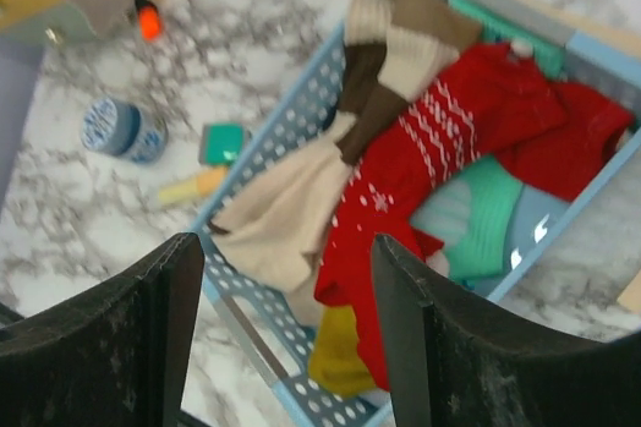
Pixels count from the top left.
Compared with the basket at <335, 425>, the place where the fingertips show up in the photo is higher.
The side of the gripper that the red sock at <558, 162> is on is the right.
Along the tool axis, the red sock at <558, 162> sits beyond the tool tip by 13.5 cm.
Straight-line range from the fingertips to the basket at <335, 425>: 22.7 cm.
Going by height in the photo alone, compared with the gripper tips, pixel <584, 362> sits lower.
